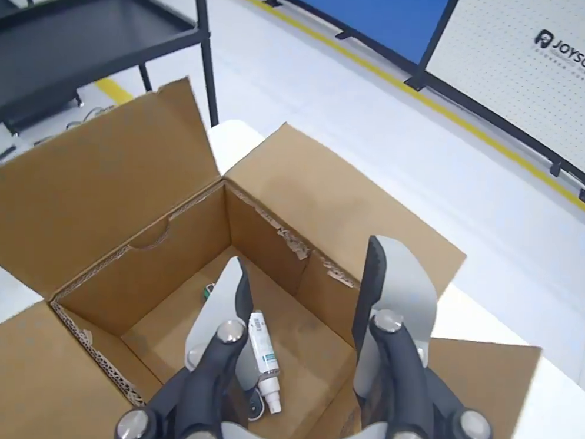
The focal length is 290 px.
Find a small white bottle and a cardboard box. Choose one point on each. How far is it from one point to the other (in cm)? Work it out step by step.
Small white bottle: at (262, 344), depth ≈ 37.9 cm
Cardboard box: at (118, 219), depth ≈ 28.9 cm
Gap in the image plane ≈ 20.5 cm
Depth gap = 37.9 - 28.9 = 9.0 cm
Total distance = sqrt(gap in the image plane^2 + depth gap^2) = sqrt(20.5^2 + 9.0^2) = 22.4 cm
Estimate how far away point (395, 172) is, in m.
1.614
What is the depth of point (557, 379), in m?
0.482
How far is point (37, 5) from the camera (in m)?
0.546
